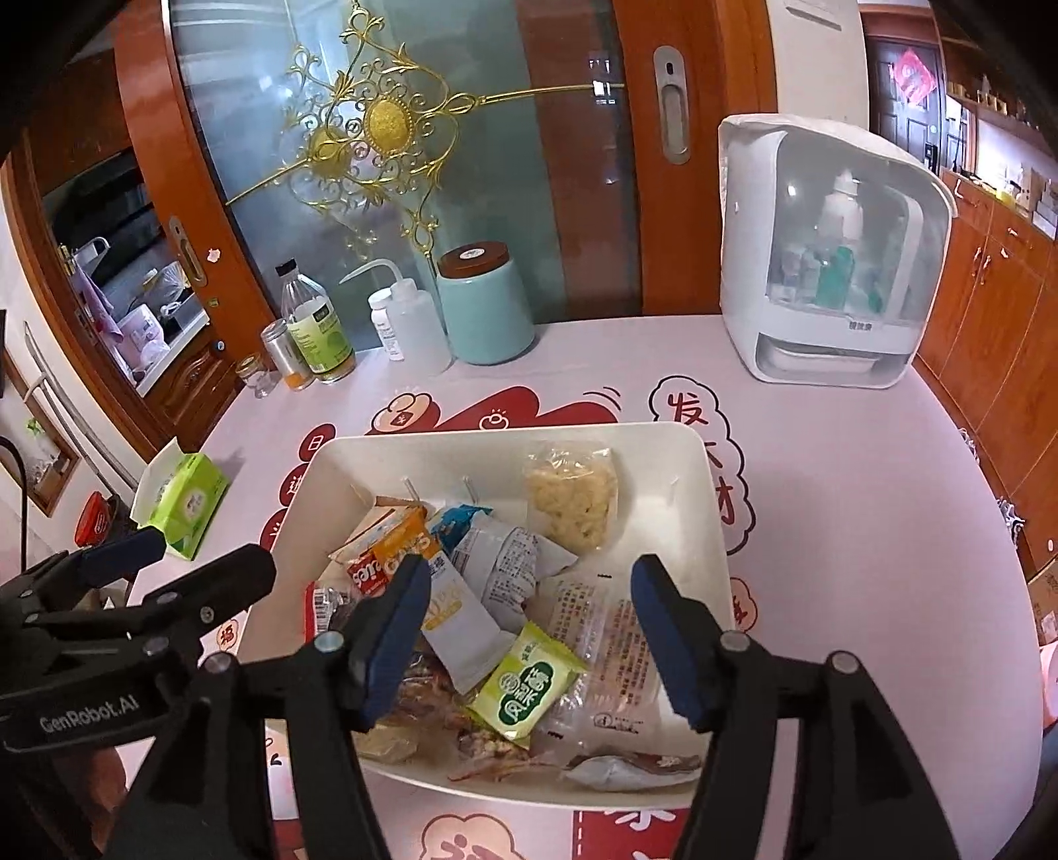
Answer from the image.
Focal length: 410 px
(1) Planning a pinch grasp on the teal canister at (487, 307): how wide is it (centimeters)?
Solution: 10.4 cm.
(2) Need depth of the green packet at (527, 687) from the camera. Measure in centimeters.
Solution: 20.4 cm.
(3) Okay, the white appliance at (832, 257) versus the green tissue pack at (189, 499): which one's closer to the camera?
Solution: The white appliance.
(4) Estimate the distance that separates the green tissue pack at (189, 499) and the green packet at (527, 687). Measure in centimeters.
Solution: 46.7 cm.
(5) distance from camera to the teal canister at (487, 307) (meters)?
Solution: 0.442 m.
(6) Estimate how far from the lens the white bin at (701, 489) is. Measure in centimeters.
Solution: 25.5 cm.
